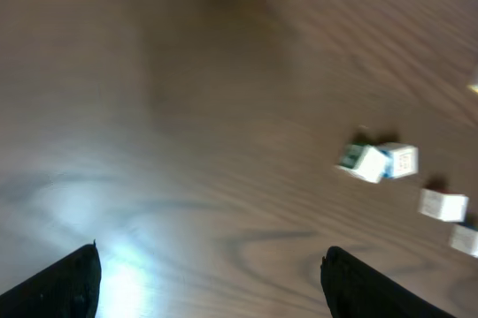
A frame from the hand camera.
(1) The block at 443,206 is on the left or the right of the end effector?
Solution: right
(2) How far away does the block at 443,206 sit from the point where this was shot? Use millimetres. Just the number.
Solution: 323
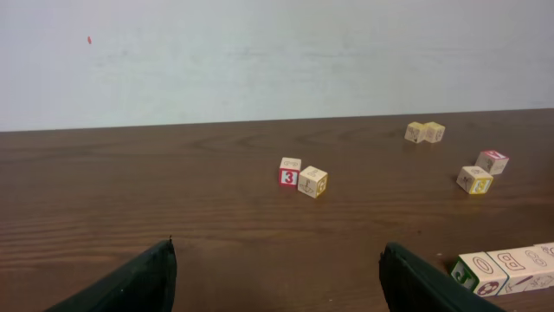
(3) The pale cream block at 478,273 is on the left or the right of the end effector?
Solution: right
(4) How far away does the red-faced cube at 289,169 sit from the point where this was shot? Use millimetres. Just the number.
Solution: 404
